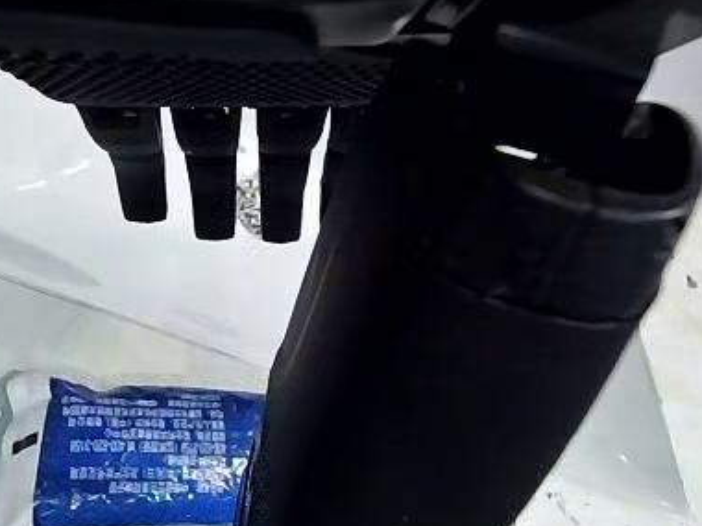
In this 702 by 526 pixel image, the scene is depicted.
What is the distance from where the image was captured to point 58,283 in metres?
0.214

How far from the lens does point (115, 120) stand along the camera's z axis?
0.340 feet

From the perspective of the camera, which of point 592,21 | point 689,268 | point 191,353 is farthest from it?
point 689,268

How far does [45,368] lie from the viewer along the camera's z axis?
18.7 centimetres

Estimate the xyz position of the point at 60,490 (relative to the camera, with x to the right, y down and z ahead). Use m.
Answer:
(-0.093, 0.073, 0.169)

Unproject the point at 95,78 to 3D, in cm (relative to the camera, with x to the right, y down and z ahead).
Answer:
(-3.2, -2.3, 6.9)

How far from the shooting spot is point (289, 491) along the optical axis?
2.74 inches

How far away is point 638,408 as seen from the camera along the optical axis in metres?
0.374

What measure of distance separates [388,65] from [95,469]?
0.171 m

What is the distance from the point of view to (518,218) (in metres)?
0.047

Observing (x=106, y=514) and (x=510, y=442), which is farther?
(x=106, y=514)

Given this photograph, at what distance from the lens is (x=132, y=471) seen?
7.21 inches

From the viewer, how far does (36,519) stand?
162mm

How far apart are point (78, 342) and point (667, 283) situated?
481 millimetres

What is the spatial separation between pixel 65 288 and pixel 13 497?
0.082 meters

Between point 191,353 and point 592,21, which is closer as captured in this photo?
point 592,21

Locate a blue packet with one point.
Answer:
[148,453]

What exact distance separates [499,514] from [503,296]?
0.031 metres
